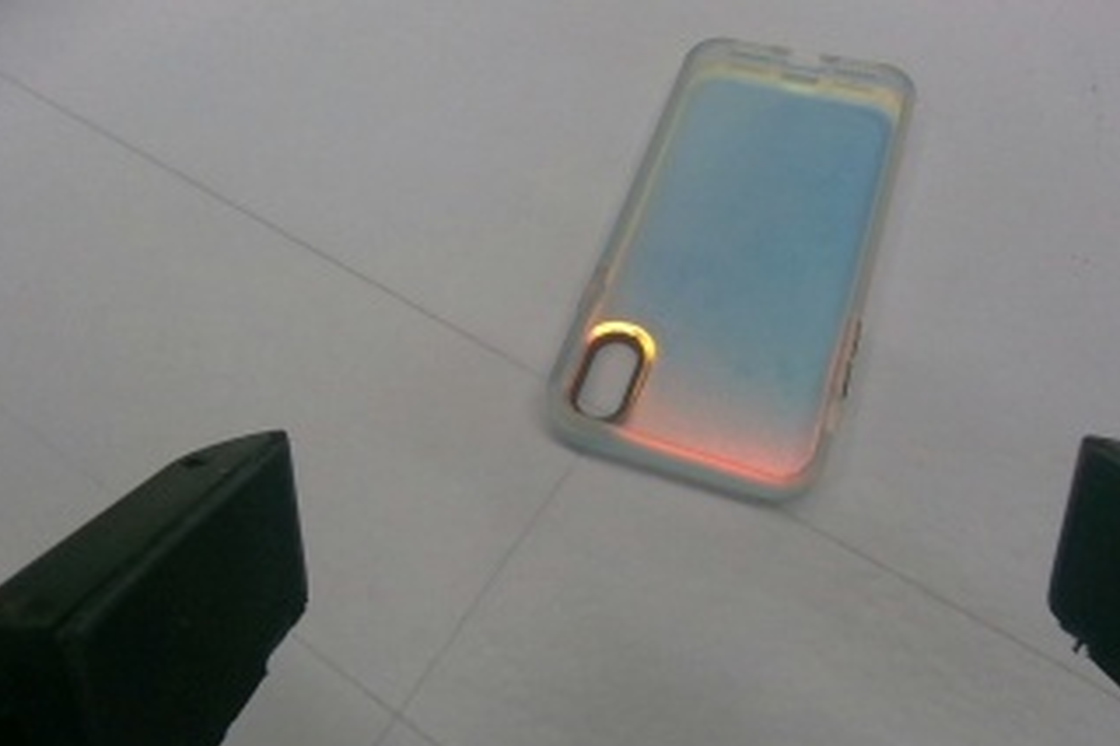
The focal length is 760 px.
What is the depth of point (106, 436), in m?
0.222
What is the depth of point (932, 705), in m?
0.175
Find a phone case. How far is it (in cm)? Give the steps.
Pixel: (757, 225)
Endpoints: (617, 223), (865, 297)
Size in pixels = sqrt((865 - 617)**2 + (297 - 223)**2) = 259 px
Real size ~ 7.8 cm
Distance from the camera = focal length * real size / size in pixels = 760 * 7.8 / 259 = 22.9 cm
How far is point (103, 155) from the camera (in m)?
0.268
